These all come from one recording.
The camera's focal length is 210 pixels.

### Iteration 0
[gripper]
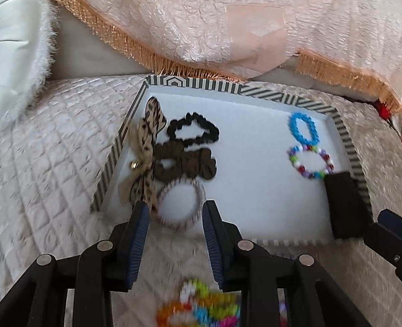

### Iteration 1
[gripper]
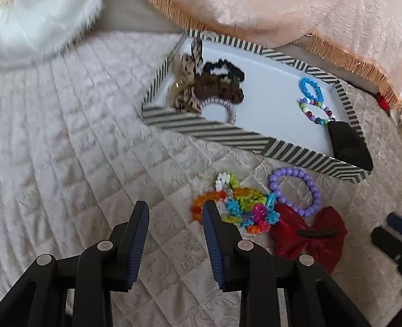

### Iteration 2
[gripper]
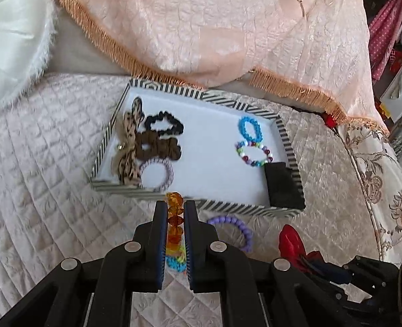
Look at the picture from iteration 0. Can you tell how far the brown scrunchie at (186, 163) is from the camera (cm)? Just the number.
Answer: 23.0
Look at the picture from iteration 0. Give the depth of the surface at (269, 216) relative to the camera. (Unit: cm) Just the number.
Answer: 22.3

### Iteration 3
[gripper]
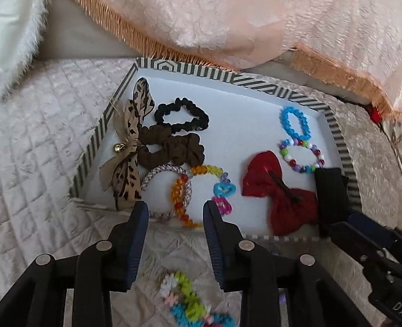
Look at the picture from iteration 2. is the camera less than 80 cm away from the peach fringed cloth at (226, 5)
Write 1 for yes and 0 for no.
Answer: 1

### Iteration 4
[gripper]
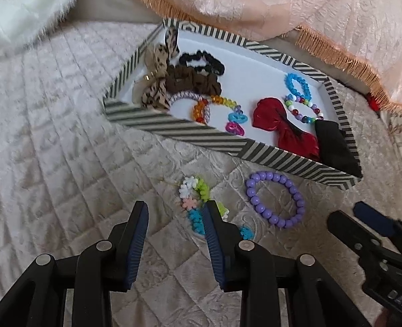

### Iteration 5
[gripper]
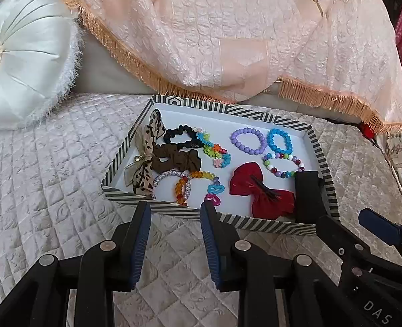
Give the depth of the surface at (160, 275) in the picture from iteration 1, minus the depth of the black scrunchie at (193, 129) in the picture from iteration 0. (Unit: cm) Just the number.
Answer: -12.3
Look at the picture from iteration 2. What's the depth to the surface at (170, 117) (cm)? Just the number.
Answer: 36.1
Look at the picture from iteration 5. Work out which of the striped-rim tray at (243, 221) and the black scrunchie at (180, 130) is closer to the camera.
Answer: striped-rim tray
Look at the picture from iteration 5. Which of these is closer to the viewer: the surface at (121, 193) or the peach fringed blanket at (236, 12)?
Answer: surface at (121, 193)
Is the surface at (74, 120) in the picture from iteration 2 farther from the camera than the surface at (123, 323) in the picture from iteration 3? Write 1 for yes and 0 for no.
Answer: 1
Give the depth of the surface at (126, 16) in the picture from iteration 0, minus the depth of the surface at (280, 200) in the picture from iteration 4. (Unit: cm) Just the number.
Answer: 5.8
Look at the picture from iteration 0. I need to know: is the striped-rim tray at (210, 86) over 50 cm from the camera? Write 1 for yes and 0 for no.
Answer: 0
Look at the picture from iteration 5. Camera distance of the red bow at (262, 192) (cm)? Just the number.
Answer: 28.0
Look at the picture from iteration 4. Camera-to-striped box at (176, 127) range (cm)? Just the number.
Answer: 19.5
